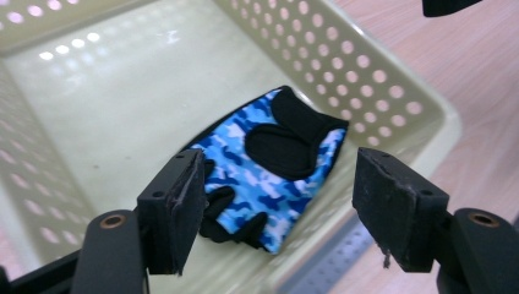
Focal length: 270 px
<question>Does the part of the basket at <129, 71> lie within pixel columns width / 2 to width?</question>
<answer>No.</answer>
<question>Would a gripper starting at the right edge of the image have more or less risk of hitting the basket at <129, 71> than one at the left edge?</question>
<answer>Less.</answer>
